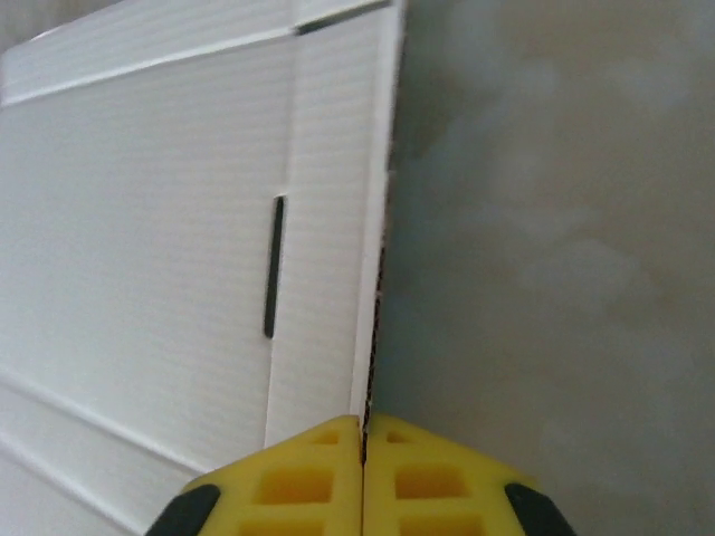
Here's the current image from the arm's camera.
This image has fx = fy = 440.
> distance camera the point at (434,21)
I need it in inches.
4.4in.
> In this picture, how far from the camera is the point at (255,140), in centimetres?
13.2cm.
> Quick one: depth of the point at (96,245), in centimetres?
17.1cm.
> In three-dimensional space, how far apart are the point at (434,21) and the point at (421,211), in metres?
0.049m.
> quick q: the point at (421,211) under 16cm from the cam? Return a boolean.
True
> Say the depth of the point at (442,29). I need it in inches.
4.3in.
